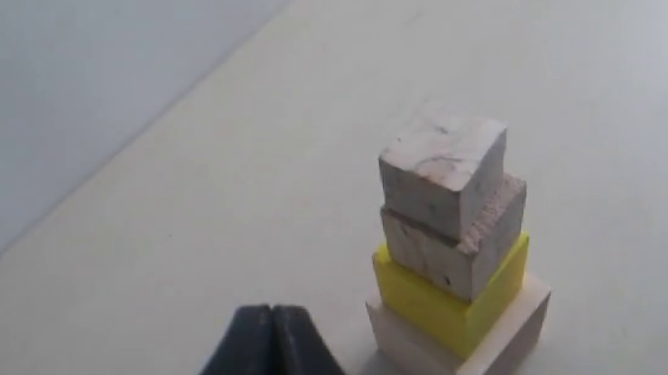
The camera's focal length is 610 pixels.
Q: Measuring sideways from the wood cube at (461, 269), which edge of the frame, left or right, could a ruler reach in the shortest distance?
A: right
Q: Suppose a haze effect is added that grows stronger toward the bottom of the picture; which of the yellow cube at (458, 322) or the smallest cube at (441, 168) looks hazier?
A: the yellow cube
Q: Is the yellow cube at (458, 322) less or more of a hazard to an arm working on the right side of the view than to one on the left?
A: more
